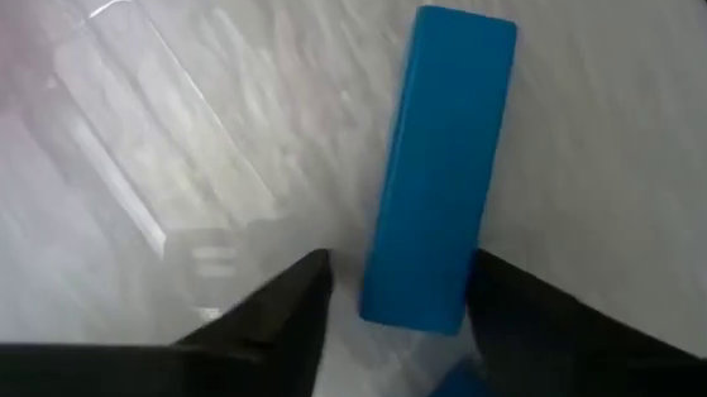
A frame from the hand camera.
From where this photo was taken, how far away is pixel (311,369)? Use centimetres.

The depth is 9 centimetres.

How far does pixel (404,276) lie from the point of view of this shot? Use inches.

Looks like 4 inches.

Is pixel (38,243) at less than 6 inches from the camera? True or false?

true

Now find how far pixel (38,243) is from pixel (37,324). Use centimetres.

Close to 2 centimetres.

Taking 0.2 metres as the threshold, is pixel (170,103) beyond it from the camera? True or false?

false

